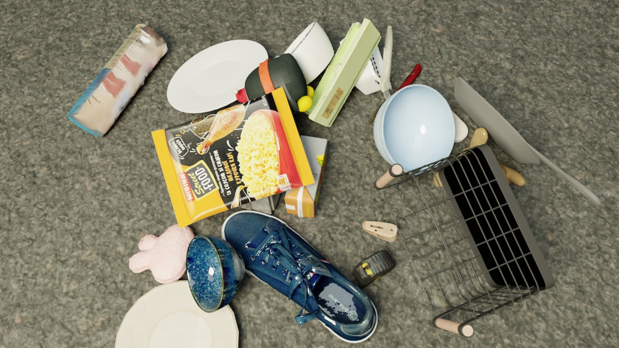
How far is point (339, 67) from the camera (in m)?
0.75
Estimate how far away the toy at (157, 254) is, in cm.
72.4
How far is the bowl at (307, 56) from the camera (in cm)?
81.9
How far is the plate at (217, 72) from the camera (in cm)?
85.3
